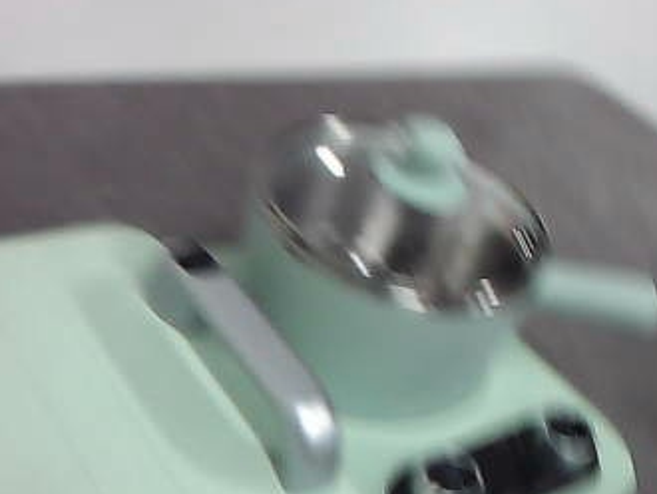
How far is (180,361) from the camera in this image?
414 millimetres

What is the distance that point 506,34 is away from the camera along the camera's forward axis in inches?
42.65

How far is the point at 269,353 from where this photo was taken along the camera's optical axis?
1.227ft

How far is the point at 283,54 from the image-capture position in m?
0.92

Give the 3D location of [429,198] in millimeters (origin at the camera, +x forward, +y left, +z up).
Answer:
(441, -49, 24)

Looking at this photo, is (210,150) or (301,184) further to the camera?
(210,150)

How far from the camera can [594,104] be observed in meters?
1.07

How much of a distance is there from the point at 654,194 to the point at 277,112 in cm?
38.8

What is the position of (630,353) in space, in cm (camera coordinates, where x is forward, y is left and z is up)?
(65.7, -22.6, -8.0)

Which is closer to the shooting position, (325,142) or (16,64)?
(325,142)

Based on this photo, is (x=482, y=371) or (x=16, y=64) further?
(x=16, y=64)

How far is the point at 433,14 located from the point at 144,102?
1.186 feet

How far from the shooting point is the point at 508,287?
431 mm

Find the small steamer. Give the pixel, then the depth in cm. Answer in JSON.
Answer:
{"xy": [391, 301], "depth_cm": 40.4}

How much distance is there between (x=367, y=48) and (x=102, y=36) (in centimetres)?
28.9

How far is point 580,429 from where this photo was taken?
45.8cm

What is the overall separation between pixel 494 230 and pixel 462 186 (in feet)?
0.15

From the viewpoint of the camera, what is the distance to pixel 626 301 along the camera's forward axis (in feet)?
1.63
